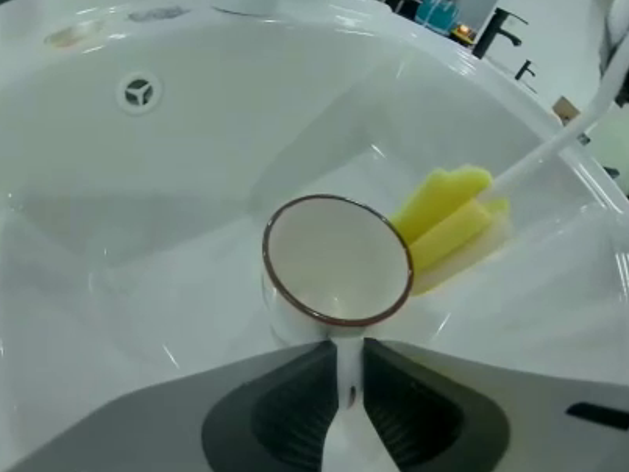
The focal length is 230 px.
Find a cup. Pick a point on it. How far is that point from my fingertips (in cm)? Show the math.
Where the fingertips would meet: pixel (362, 337), depth ≈ 11.0 cm
Cup: pixel (339, 269), depth ≈ 12.4 cm
Ahead = object depth - fingertip depth = 12.4 - 11.0 = 1.4 cm
Right of the fingertips ≈ -1.2 cm
Down from the fingertips ≈ -3.2 cm
Distance = √(ahead² + right² + down²) = √(1.4² + (-1.2)² + (-3.2)²) = 3.7 cm
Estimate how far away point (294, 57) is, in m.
0.162
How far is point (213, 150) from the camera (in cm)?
16.4
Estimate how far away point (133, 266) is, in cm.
13.6
